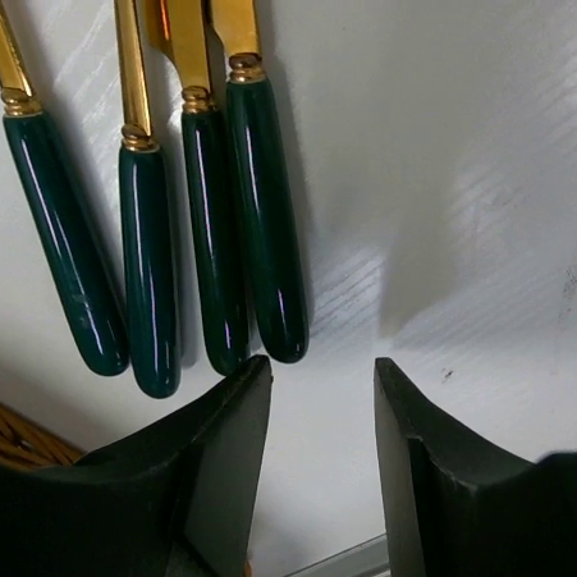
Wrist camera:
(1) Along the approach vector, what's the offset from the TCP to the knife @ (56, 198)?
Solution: 1.9 cm.
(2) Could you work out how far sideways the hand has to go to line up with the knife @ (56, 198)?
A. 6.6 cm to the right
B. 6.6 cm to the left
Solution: B. 6.6 cm to the left
